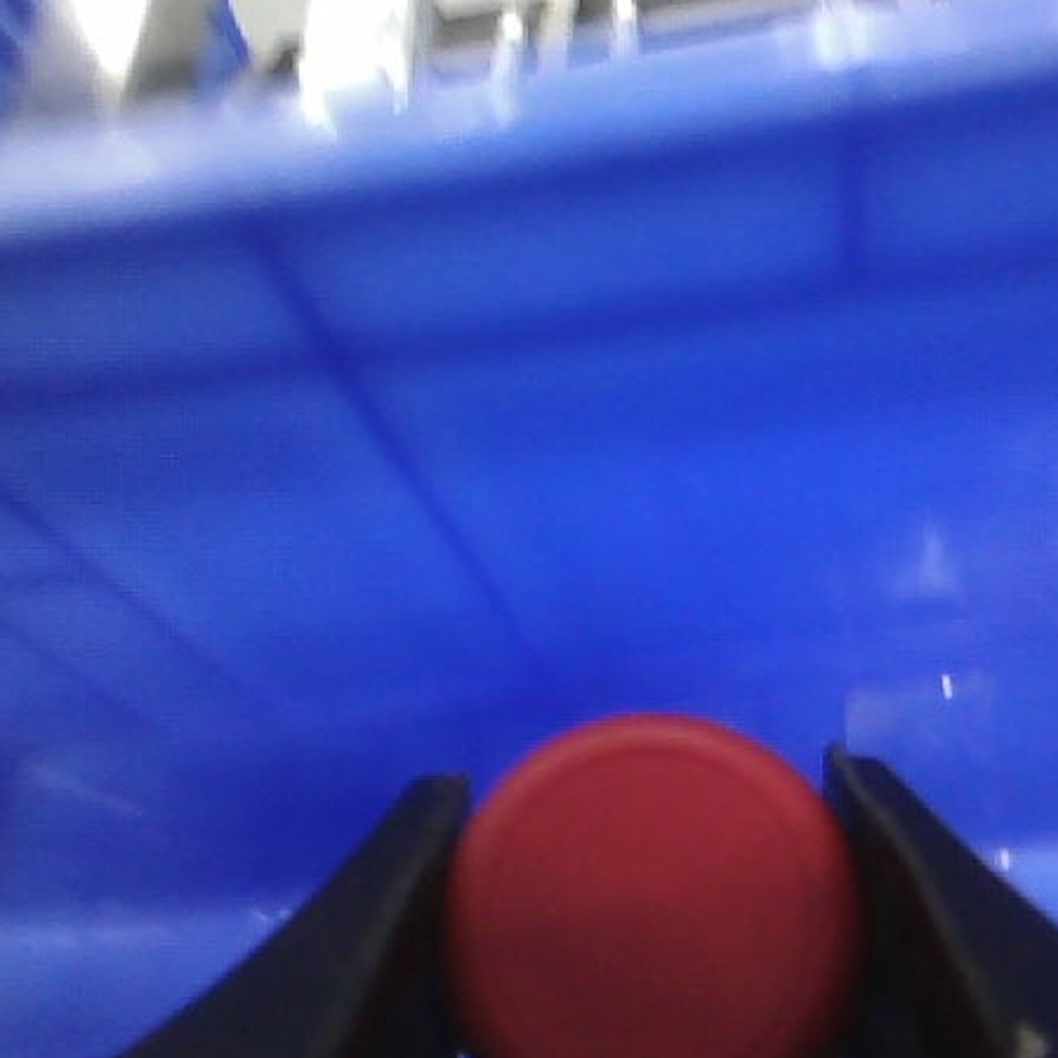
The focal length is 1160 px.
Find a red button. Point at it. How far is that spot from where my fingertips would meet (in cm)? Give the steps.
Where the fingertips would meet: at (654, 854), depth ≈ 11.7 cm
Red button: at (656, 906), depth ≈ 10.1 cm
Ahead = object depth - fingertip depth = 10.1 - 11.7 = -1.6 cm
Right of the fingertips ≈ 0.0 cm
Down from the fingertips ≈ 0.0 cm
Total distance = √(ahead² + right² + down²) = √((-1.6)² + 0.0² + 0.0²) = 1.6 cm
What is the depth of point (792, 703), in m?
0.26
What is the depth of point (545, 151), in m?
0.14
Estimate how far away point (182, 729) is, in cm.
27.2
